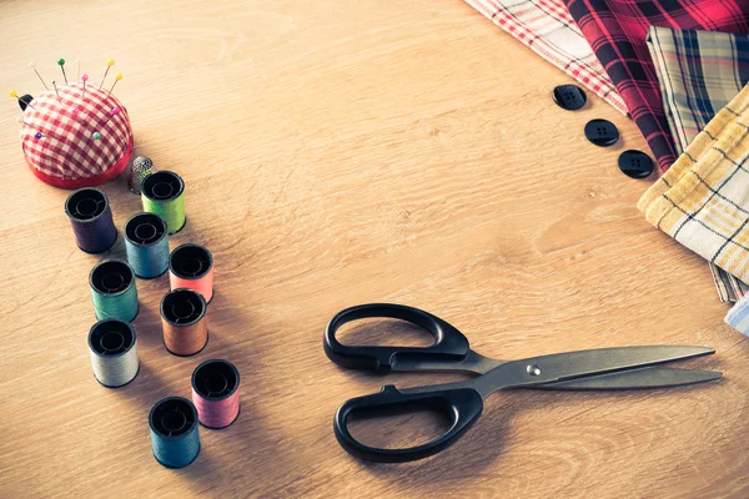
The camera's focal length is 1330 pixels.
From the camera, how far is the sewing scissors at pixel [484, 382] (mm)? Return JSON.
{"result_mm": 672}
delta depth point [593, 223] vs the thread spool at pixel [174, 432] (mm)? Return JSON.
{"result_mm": 130}
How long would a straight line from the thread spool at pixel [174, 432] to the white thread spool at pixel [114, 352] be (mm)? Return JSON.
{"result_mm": 50}
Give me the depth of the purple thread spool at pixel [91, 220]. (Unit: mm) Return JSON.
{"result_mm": 677}
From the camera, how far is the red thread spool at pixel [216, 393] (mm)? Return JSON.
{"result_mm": 645}
